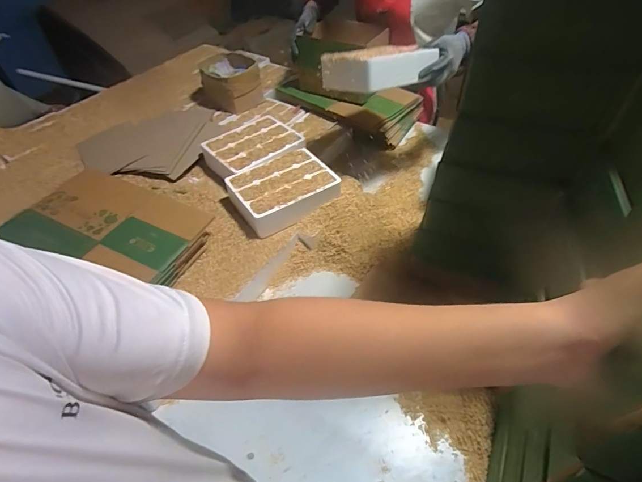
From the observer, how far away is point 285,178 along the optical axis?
99.4 cm

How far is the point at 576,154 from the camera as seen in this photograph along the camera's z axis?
553 millimetres

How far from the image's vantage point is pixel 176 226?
35.43 inches

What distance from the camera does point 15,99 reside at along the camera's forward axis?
1370 millimetres

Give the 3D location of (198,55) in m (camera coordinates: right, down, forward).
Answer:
(-0.529, -0.801, 1.677)

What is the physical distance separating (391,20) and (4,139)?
1.347 meters

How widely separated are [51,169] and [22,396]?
1236 millimetres

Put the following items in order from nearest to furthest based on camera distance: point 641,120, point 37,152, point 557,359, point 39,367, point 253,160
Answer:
point 39,367
point 557,359
point 641,120
point 253,160
point 37,152

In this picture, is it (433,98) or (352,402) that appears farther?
(433,98)

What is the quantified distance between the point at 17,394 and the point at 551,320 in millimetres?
333

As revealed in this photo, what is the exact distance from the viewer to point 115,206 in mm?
964

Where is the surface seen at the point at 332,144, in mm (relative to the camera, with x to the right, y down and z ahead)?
(37, -311, 1247)

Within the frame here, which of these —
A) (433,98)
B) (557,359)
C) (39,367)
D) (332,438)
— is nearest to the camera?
(39,367)

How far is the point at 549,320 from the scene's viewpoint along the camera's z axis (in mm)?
286

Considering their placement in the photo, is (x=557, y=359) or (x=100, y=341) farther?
(x=557, y=359)

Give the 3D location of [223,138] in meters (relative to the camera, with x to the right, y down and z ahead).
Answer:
(-0.282, -0.297, 1.126)

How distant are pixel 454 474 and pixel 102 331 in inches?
25.56

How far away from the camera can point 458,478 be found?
0.654m

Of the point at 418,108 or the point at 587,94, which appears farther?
the point at 418,108

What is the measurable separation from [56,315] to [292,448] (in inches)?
23.03

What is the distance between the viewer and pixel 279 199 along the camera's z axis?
36.89 inches

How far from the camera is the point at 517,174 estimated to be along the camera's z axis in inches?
24.54
